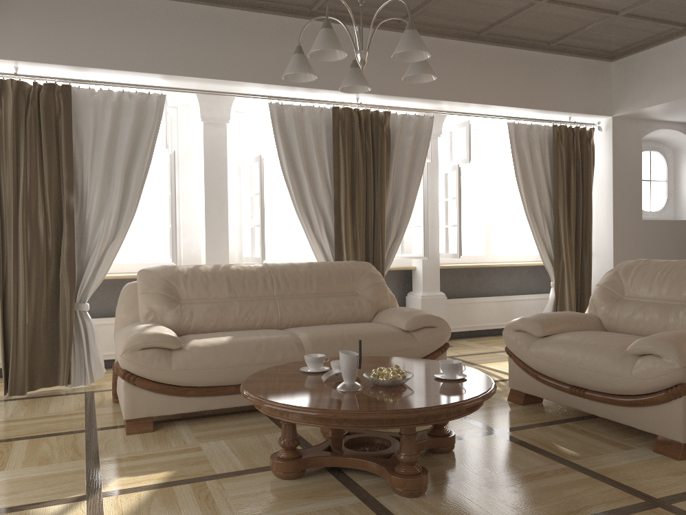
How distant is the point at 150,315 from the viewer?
3.86m

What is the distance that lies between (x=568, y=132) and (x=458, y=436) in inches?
160

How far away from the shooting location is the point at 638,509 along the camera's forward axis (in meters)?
2.30

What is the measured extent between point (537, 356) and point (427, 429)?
0.95 m

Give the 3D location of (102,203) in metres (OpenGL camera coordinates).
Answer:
(-1.79, 0.40, -4.53)

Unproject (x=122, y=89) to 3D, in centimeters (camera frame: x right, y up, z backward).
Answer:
(-165, 125, -455)

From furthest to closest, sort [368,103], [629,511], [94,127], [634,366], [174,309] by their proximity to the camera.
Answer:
[368,103] > [94,127] > [174,309] > [634,366] > [629,511]

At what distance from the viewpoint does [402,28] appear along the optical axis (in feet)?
17.1

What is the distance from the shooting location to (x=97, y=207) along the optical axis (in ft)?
14.7

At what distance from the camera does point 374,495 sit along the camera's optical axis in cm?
246

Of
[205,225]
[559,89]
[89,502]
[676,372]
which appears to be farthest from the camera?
[559,89]

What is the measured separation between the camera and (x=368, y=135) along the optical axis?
529cm

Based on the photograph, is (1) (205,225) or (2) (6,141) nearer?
(2) (6,141)

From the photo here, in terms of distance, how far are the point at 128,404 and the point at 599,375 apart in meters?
2.52

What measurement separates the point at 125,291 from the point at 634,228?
5088mm

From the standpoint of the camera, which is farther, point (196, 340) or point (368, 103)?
point (368, 103)

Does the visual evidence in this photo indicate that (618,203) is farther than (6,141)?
Yes

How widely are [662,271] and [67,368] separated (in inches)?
157

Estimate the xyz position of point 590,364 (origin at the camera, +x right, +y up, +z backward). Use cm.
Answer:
(131, -57, -324)

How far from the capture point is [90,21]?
4.30 m

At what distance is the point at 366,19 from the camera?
5.04 m

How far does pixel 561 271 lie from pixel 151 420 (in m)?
4.33

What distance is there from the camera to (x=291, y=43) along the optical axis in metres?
4.89
